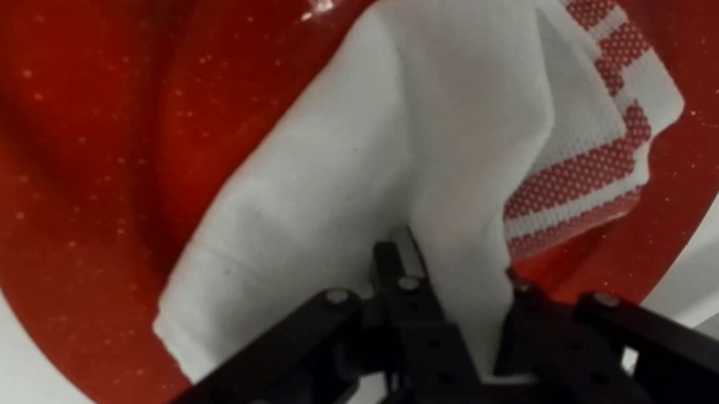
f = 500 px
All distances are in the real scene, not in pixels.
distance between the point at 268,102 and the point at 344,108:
0.02 m
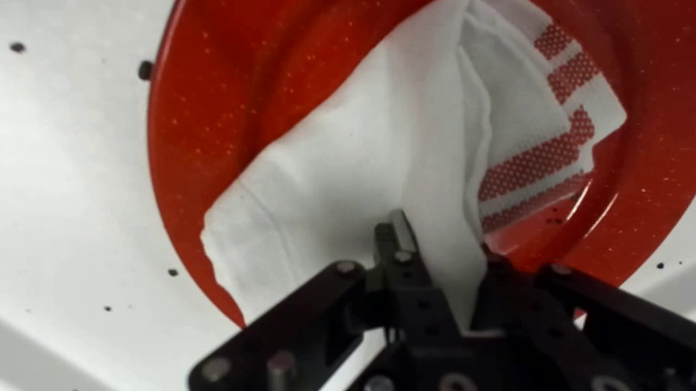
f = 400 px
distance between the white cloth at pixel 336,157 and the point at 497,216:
0.07 m
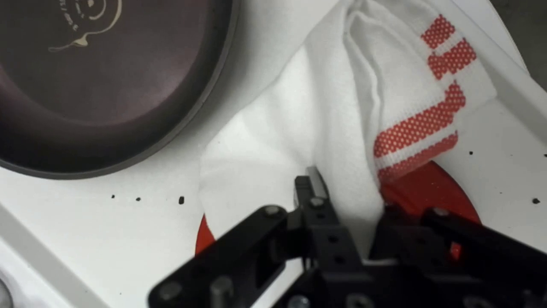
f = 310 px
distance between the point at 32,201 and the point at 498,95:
0.46 m
